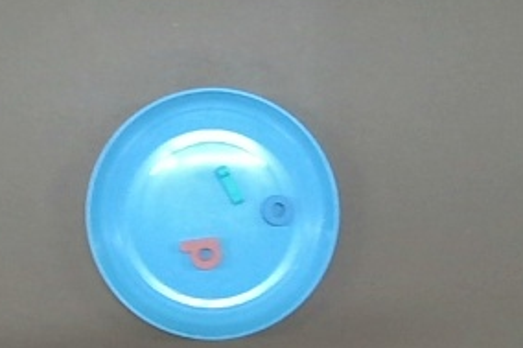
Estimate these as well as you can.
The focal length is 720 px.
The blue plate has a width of 197 mm.
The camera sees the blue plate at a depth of 577 mm.
